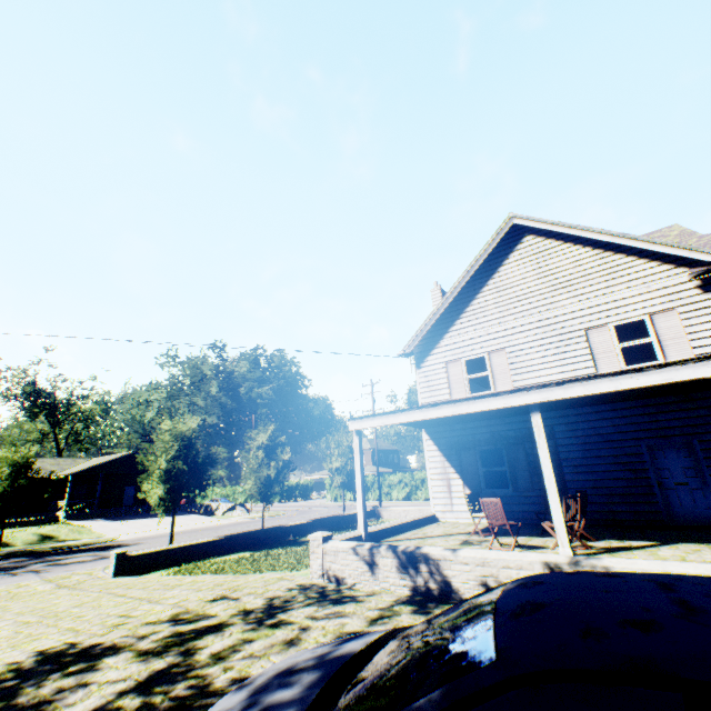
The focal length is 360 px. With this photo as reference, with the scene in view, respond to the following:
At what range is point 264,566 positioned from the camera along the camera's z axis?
37.9 ft

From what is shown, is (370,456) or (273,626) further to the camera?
(370,456)

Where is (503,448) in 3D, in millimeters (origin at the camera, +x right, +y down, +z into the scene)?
(5316, 3325, 12742)

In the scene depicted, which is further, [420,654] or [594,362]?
[594,362]

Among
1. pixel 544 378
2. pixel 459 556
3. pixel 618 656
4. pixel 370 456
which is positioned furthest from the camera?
pixel 370 456

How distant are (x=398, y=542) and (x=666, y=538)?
632 centimetres

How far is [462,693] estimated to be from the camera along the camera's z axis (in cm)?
140

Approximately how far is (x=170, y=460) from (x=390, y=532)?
1294 cm

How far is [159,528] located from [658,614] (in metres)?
37.0

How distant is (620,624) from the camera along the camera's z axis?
149cm

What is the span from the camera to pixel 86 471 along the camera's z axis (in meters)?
35.4

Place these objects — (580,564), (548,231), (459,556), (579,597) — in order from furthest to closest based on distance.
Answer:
(548,231) > (459,556) > (580,564) > (579,597)

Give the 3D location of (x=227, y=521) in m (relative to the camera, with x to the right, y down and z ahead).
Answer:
(-11.84, 15.33, 32.81)

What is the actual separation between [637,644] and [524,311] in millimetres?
13472

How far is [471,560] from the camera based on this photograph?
657 centimetres

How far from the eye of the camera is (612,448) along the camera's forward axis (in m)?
10.9

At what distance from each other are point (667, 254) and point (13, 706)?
674 inches

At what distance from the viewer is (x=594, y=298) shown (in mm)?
12148

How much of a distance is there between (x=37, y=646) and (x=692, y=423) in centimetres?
1554

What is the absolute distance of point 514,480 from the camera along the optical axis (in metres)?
12.3

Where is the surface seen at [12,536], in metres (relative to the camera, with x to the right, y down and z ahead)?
(-25.07, 13.20, 26.00)

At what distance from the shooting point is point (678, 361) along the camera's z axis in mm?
6582

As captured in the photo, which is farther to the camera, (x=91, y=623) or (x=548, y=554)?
(x=91, y=623)
